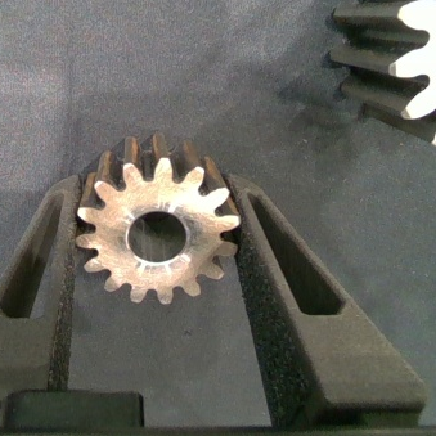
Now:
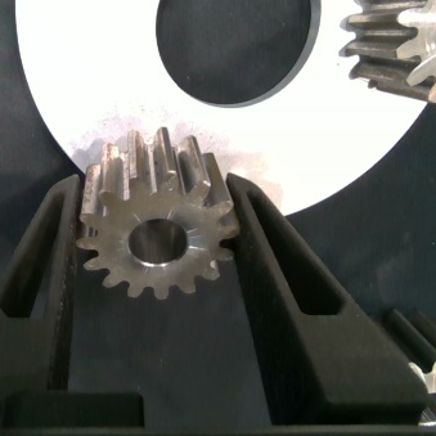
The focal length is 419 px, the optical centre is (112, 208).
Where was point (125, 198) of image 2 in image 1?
moved
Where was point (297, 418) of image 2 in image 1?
on the gripper
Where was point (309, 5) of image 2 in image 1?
out of view
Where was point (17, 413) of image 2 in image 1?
on the gripper
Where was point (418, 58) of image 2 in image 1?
moved
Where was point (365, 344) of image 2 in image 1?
on the gripper
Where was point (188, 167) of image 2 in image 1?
on the gripper
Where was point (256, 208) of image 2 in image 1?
on the gripper
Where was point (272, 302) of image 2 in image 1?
on the gripper
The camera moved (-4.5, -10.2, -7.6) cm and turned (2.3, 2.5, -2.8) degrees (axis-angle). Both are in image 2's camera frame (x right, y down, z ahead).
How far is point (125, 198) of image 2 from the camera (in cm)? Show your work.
Same point in image 1: it moved, so can't triangulate
Depth ~ 10.0 cm
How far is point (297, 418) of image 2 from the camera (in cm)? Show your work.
Same point in image 1: it moves with the camera, so can't triangulate
Depth ~ 7.1 cm
